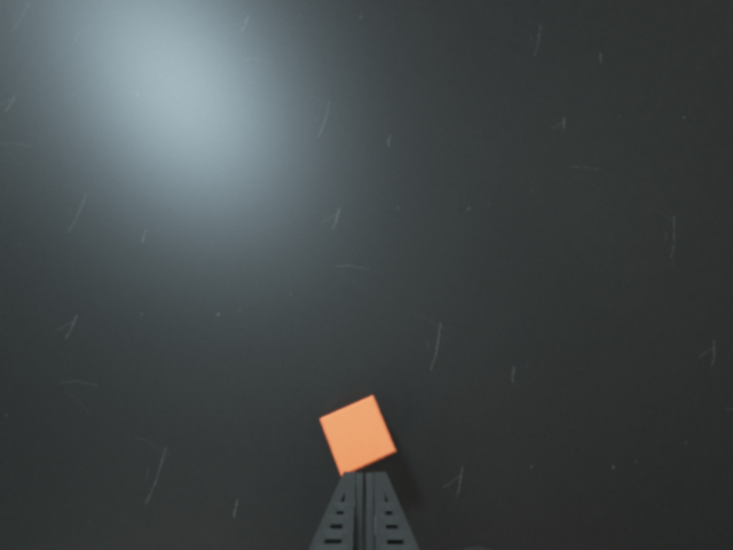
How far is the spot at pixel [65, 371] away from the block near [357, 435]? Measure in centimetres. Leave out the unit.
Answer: 18.0
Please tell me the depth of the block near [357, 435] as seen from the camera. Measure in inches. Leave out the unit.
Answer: 9.1
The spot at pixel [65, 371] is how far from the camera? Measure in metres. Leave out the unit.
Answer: 0.269
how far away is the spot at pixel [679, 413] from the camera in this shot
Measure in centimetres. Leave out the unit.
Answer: 26.7
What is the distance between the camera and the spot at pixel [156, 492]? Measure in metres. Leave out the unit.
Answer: 0.251
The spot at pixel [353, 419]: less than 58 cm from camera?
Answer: yes
